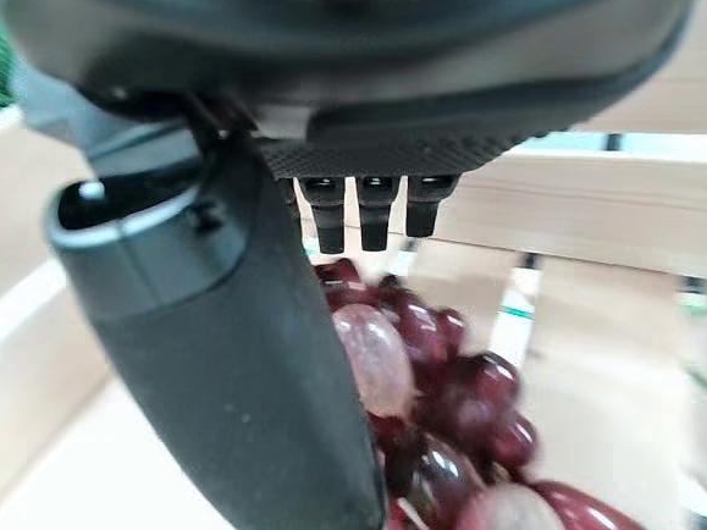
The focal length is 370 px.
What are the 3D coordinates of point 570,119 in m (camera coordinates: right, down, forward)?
(0.035, -0.024, 0.063)

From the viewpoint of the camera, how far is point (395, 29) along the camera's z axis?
4.5 cm

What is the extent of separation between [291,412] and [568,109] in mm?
70

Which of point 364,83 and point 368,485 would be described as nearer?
point 364,83

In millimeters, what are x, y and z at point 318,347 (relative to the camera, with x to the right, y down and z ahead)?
(-7, 16, 72)

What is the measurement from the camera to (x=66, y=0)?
0.153ft

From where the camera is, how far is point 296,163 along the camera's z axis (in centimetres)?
7.9

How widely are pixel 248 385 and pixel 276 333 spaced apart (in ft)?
0.034

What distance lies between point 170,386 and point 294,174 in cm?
5.1

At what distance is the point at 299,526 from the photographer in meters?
0.084

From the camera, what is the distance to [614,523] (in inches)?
5.11

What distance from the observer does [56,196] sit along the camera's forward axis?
0.182ft

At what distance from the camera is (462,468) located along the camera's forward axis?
0.132m

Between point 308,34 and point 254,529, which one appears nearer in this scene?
point 308,34

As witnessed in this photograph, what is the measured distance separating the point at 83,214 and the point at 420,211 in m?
0.120

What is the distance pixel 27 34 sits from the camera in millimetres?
49
